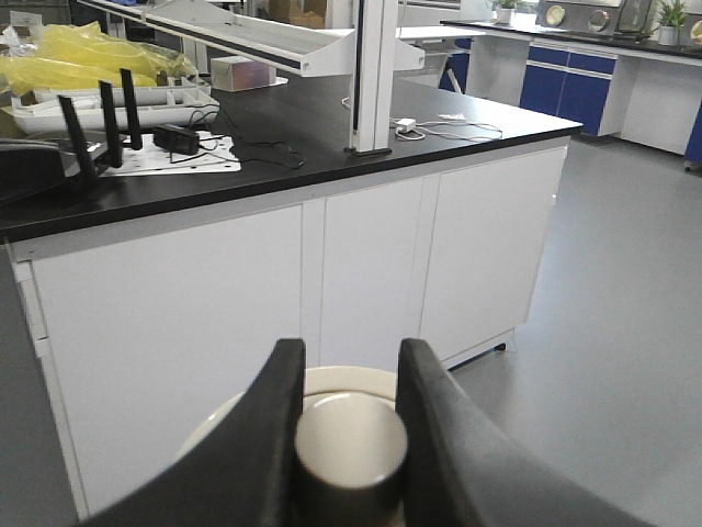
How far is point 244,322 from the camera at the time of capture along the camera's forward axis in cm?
117.0

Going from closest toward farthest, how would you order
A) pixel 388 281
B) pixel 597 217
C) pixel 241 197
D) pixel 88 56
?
pixel 241 197
pixel 388 281
pixel 88 56
pixel 597 217

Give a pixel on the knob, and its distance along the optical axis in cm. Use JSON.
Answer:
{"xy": [351, 445], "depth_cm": 9.3}

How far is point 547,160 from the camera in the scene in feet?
5.186

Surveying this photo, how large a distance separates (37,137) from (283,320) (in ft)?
2.257

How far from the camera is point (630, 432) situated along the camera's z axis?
155.7cm

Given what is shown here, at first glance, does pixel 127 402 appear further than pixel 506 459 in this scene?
Yes

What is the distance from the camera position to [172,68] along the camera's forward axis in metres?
1.794

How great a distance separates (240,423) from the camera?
8.7cm

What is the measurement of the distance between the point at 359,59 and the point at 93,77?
2.611 feet

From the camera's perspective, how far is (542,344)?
191.7 cm

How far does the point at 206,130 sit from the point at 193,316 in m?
0.505

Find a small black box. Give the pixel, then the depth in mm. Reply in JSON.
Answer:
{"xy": [176, 138], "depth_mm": 1132}

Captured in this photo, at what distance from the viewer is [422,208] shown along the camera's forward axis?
4.445 ft

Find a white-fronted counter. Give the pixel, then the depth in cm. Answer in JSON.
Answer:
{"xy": [328, 251], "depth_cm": 123.1}

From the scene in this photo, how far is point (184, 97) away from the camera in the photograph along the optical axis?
151.1 cm

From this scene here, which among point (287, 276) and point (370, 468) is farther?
point (287, 276)

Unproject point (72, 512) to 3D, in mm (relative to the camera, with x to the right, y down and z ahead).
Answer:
(-635, 614, 1248)

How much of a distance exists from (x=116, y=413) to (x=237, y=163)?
555 mm

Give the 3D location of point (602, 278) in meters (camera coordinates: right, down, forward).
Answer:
(1.094, 0.151, 2.379)
